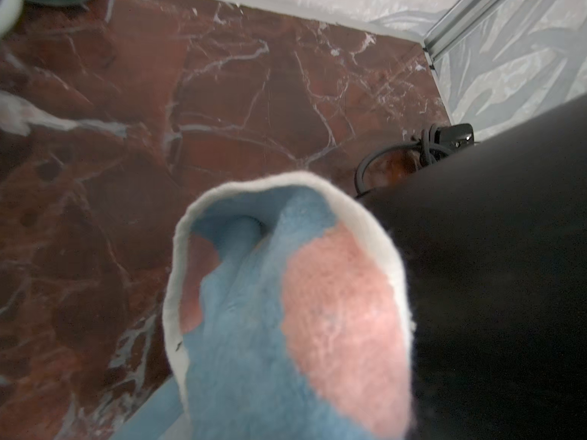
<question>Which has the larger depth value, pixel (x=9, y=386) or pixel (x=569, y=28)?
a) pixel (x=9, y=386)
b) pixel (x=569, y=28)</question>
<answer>b)</answer>
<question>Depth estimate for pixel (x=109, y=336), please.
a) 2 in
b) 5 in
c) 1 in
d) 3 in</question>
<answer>b)</answer>
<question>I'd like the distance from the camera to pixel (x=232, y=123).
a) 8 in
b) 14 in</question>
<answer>a)</answer>
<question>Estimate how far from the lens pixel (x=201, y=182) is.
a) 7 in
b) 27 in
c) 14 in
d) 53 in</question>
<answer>a)</answer>
